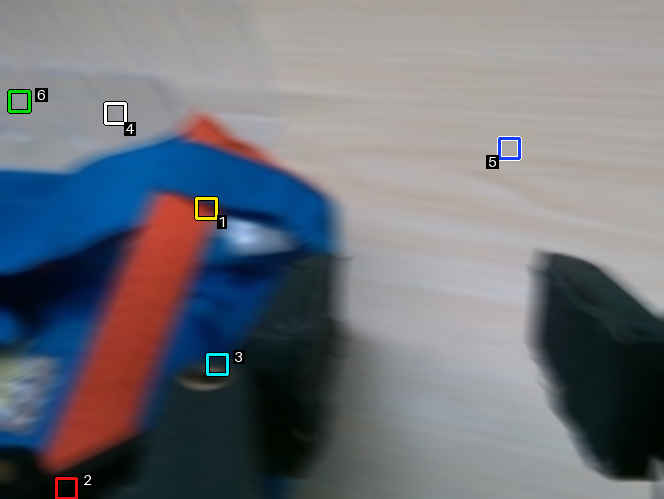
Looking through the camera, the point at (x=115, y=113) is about 0.227 m away.
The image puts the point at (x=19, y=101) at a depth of 0.247 m.
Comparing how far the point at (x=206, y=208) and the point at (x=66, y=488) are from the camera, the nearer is the point at (x=66, y=488).
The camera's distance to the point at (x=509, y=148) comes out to 0.240 m.
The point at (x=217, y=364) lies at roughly 0.073 m from the camera.
